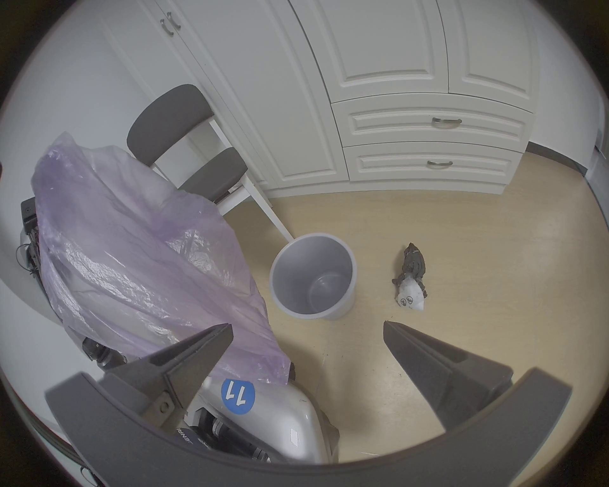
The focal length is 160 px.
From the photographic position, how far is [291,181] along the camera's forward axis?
2.801 ft

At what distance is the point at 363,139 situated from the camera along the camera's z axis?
54.5cm

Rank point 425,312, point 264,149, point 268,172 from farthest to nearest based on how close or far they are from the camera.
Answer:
point 268,172 > point 264,149 > point 425,312

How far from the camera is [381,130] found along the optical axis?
19.48 inches

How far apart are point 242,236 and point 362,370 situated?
88.4cm

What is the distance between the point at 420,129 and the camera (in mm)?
433

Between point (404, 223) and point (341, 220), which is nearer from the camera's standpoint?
point (404, 223)

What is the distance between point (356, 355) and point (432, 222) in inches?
23.21

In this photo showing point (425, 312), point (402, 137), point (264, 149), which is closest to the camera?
point (425, 312)

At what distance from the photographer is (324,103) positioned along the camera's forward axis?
46.4 centimetres

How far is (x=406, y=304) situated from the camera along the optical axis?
437 mm

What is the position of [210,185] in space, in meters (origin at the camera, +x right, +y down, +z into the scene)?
(-0.286, -0.177, 0.441)

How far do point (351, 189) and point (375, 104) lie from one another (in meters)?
0.432

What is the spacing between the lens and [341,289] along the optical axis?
0.581 m

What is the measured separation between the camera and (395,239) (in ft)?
1.992

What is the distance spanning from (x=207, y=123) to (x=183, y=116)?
15.8cm

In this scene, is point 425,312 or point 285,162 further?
point 285,162

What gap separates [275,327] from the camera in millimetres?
598

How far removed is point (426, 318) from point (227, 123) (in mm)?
1085

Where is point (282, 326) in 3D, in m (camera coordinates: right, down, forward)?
(-0.083, 0.315, 0.592)

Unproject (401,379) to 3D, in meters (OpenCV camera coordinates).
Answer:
(0.292, 0.409, 0.364)

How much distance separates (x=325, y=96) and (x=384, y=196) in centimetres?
50.9
